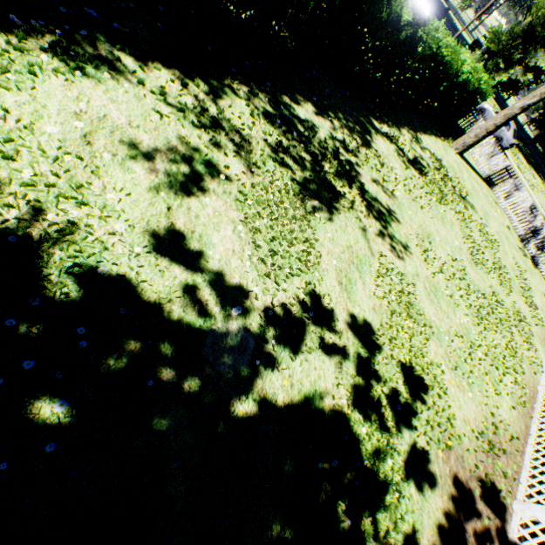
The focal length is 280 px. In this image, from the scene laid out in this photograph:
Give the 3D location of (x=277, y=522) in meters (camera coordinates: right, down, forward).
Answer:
(0.06, 2.80, 3.12)

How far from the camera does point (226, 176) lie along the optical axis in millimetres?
4630

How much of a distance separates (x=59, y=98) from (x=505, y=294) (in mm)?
14024

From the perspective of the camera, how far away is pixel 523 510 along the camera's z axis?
5684 millimetres

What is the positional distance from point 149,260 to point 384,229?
583 cm

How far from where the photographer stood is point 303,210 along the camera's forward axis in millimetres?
5394

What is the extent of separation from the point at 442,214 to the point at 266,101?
755 cm

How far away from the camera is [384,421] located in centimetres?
462

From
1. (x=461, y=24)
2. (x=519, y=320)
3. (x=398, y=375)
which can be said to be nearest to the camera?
(x=398, y=375)

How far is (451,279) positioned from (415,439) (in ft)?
17.3

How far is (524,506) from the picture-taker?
18.8 ft

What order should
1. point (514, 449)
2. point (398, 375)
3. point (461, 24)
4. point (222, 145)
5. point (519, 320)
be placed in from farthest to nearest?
point (461, 24)
point (519, 320)
point (514, 449)
point (398, 375)
point (222, 145)

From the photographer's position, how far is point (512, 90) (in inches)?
1175

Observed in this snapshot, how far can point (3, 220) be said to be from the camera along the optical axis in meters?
2.66

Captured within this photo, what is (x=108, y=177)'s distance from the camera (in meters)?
3.47

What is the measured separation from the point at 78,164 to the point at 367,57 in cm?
980

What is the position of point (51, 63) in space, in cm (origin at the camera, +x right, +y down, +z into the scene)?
(-282, -267, 356)

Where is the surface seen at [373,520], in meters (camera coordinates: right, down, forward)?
(1.37, 3.36, 3.78)

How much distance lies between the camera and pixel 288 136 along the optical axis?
6091 mm

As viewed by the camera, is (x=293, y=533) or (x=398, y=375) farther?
(x=398, y=375)

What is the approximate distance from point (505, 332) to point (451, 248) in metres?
3.31

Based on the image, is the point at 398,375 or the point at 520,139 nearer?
the point at 398,375

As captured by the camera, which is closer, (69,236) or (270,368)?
(69,236)
